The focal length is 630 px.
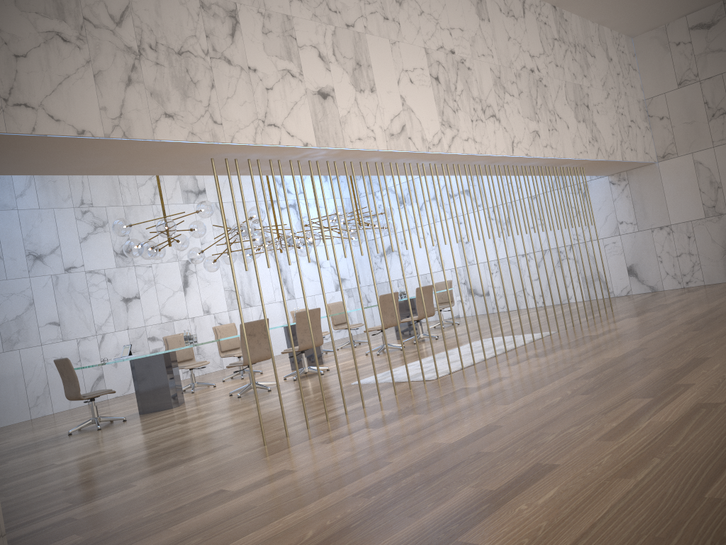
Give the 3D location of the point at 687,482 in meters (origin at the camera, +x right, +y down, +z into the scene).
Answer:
(1.44, 0.93, 2.79)

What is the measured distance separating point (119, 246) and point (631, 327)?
961 centimetres

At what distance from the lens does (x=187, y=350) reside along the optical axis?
10.9 meters

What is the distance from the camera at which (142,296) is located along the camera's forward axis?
12831 millimetres

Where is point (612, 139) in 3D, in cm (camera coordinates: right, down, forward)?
(430, -229, 1084)

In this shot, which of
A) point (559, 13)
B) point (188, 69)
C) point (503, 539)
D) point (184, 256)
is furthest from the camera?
point (184, 256)

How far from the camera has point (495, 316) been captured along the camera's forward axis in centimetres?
1423

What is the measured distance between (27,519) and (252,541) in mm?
2200

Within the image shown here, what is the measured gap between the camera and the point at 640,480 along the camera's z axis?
292 centimetres

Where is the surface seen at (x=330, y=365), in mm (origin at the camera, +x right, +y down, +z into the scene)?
(-541, 1553, 10553)

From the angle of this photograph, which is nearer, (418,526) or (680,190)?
(418,526)

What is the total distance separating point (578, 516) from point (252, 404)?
18.5 feet

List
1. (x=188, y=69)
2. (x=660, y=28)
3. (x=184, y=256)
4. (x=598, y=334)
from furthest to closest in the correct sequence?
(x=184, y=256) → (x=660, y=28) → (x=598, y=334) → (x=188, y=69)

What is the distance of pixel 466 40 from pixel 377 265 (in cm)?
1014

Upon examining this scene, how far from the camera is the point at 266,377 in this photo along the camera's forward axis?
10476 mm

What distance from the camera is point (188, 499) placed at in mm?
4052

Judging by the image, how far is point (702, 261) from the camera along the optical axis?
11934 millimetres

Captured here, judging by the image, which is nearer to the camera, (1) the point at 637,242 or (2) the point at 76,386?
(2) the point at 76,386

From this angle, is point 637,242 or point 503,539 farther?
point 637,242

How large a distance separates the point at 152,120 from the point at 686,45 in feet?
35.5

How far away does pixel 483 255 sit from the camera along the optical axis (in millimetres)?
15273

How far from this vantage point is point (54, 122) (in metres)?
4.16

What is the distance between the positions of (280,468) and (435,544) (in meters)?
1.97
